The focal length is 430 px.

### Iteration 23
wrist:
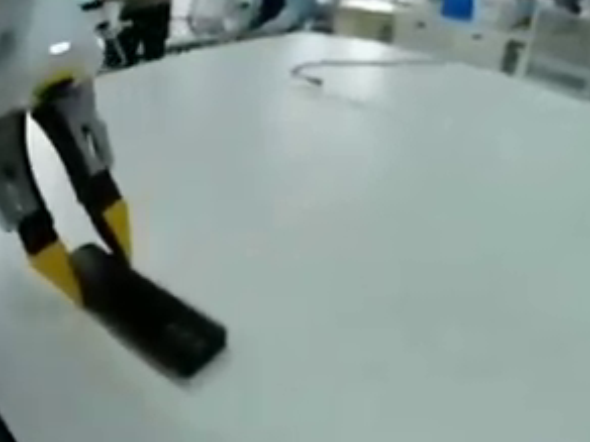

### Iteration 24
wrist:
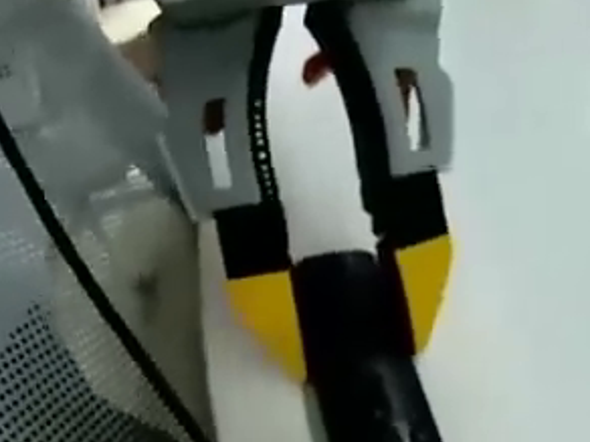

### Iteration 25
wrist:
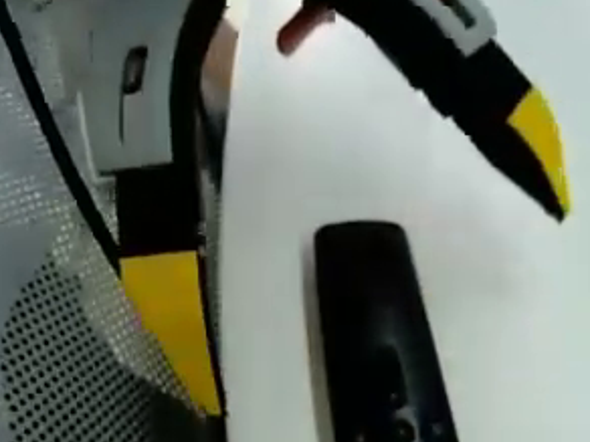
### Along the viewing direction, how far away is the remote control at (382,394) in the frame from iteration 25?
0.4 ft

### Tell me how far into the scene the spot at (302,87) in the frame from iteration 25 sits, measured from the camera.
0.9 ft

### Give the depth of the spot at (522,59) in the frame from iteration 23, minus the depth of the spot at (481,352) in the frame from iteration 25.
6.5 ft

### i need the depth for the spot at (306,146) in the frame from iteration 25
0.7 ft

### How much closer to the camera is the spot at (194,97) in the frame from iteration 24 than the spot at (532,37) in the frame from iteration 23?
6.2 ft

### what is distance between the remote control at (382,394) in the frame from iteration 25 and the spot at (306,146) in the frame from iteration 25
0.5 ft

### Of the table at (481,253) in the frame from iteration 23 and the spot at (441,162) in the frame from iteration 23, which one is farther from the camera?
the spot at (441,162) in the frame from iteration 23

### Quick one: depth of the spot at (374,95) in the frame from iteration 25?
0.8 ft

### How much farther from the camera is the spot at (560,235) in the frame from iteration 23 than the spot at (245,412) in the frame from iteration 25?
0.6 ft

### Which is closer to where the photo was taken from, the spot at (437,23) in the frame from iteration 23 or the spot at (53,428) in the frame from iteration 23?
the spot at (53,428) in the frame from iteration 23

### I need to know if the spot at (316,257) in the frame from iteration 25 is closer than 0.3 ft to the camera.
nope

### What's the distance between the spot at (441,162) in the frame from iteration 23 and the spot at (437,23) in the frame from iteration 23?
7.8 ft

